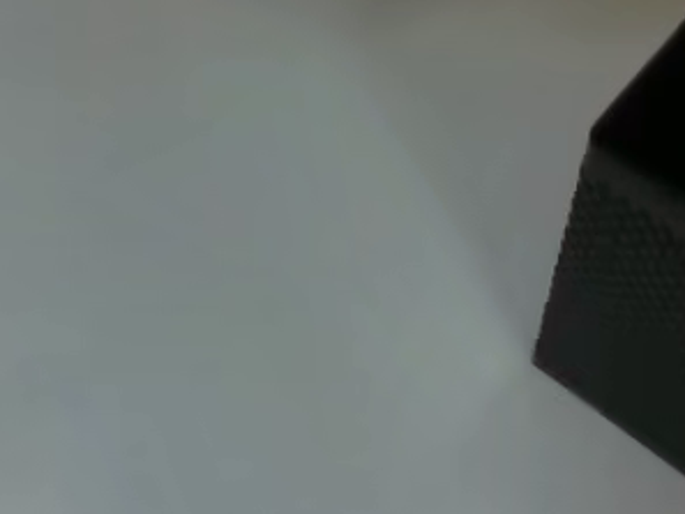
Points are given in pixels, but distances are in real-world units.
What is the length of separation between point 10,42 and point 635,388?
0.155m

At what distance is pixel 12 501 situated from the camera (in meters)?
0.273

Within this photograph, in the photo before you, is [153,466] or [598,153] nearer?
[598,153]

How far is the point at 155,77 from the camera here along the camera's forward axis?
0.989 ft

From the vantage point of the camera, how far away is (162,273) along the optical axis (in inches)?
11.29

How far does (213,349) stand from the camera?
28.1cm

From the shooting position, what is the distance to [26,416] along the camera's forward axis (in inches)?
10.97

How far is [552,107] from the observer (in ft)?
0.961

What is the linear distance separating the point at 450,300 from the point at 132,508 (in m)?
0.076

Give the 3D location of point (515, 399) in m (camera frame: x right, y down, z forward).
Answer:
(0.034, 0.028, 0.273)

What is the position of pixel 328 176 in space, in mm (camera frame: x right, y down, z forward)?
(-3, -17, 291)

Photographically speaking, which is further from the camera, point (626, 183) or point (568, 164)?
point (568, 164)

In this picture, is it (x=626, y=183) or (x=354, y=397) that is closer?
(x=626, y=183)

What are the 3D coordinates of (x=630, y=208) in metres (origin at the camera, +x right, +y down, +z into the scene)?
(0.036, -0.006, 0.181)

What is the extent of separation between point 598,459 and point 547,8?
96 mm

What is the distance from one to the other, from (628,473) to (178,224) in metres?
0.103

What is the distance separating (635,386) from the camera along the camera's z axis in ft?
0.788

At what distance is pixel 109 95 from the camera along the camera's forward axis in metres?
0.301

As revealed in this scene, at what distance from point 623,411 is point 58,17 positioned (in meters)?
0.147

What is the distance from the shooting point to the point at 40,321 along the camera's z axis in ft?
0.935
